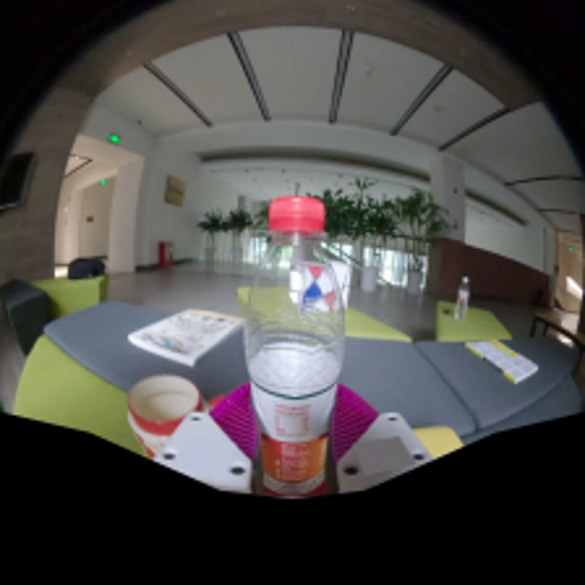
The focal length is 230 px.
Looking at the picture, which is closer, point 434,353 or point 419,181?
point 434,353

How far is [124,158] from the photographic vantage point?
3025mm

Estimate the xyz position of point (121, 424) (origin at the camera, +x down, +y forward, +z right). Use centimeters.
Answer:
(21.5, 23.4, -27.8)

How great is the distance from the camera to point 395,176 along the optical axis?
5055 millimetres

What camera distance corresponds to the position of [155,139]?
339.6 cm

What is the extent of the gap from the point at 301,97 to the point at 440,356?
3.768m

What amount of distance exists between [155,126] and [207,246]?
4.220 meters

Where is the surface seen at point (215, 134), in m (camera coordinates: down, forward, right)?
(-3.367, 3.811, -1.658)

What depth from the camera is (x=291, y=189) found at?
26.014 feet

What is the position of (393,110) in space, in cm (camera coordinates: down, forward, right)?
(-285.2, 243.7, 157.9)

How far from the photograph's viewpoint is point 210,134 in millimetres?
3779

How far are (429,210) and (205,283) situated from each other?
13.721 feet

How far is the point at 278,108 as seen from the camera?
9.570ft

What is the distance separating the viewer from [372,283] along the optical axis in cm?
398.4

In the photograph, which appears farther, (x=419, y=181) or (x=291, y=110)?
(x=419, y=181)

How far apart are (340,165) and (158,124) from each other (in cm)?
450.9

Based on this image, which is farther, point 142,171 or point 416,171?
point 416,171

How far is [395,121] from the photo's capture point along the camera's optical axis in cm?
273.3

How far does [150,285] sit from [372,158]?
5471 millimetres

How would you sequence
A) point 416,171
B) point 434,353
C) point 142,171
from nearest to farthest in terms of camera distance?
1. point 434,353
2. point 142,171
3. point 416,171

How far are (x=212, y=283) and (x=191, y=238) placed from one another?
3.202m

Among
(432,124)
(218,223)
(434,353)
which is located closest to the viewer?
(434,353)

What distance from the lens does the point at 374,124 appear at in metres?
3.018
